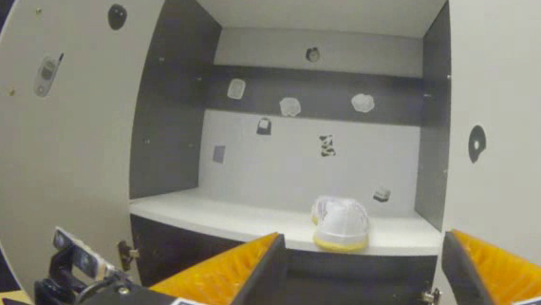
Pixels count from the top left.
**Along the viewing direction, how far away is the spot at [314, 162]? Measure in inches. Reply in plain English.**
Looking through the camera, the spot at [314, 162] is about 26.1 in away.

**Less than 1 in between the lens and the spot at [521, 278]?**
No

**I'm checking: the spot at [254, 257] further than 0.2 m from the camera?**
No

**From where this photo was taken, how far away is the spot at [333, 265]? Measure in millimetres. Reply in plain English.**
The distance from the camera to the spot at [333, 265] is 639 mm.

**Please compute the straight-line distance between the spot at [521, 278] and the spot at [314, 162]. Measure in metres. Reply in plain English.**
A string stretched from the spot at [521, 278] to the spot at [314, 162] would measure 0.589 m.

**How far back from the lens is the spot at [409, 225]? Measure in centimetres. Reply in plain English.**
The camera sees the spot at [409, 225] at a depth of 47.6 cm.

